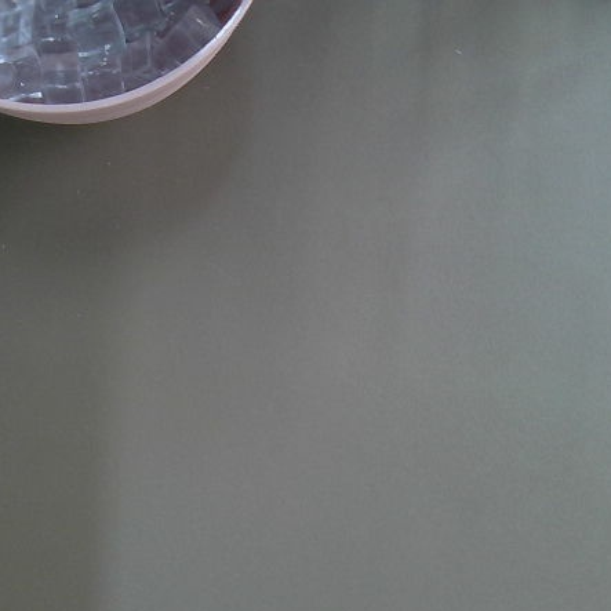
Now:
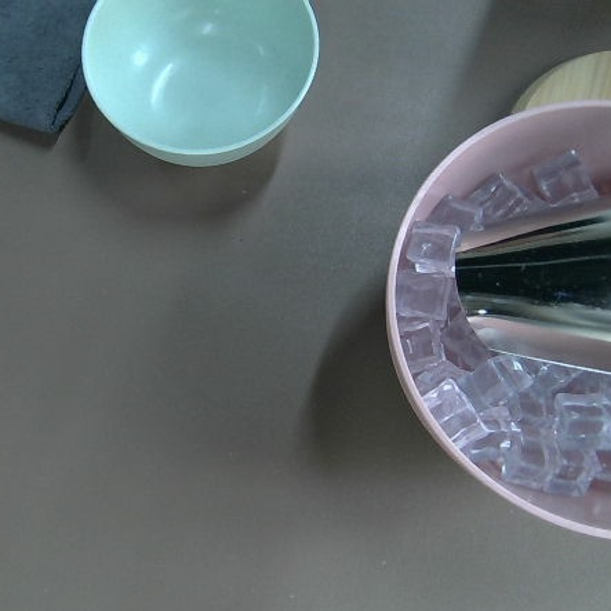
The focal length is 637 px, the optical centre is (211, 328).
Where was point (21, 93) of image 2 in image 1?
out of view
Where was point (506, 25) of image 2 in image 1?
out of view
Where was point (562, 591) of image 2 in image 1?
[171, 220]
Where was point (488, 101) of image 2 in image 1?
out of view
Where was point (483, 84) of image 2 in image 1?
out of view
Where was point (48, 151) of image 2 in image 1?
out of view
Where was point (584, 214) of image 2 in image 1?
out of view
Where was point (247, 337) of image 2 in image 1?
out of view
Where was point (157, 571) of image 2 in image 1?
out of view
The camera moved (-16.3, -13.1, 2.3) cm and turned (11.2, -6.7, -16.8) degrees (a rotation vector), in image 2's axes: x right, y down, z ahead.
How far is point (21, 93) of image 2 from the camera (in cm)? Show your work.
In image 1: out of view, so can't triangulate
Depth ≈ 41.2 cm
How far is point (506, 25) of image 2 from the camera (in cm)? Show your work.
In image 1: out of view, so can't triangulate
Depth ≈ 41.6 cm
